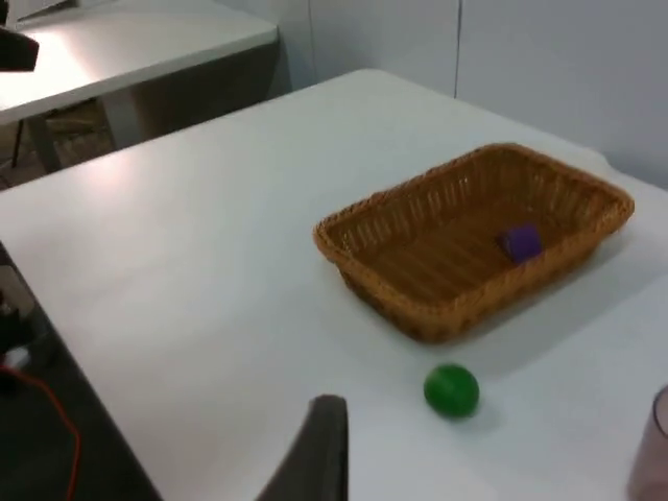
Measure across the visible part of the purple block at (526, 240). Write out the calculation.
True span: about 3.7 cm
Edges: (505, 250), (538, 235)
Span in pixels = sqrt((538 - 505)^2 + (250 - 235)^2) = 36 px
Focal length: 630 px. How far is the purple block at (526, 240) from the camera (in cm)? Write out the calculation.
Depth = focal length * true span / span in pixels = 630 * 3.7 / 36 = 64.8 cm
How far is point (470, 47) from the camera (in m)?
0.985
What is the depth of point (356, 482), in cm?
48.3
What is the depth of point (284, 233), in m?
0.761
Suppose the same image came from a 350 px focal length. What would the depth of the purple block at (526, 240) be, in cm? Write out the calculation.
Depth = focal length * true span / span in pixels = 350 * 3.7 / 36 = 36.0 cm
